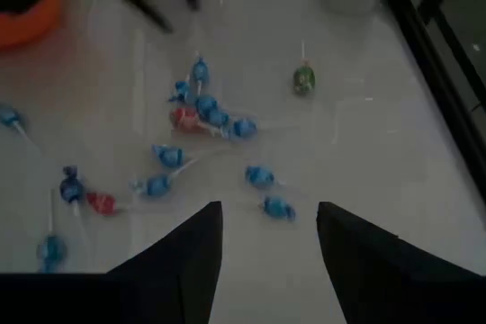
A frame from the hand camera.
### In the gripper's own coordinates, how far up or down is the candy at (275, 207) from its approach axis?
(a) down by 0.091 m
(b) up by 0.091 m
(a) down by 0.091 m

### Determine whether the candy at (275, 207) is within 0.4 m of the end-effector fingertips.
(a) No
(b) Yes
(b) Yes

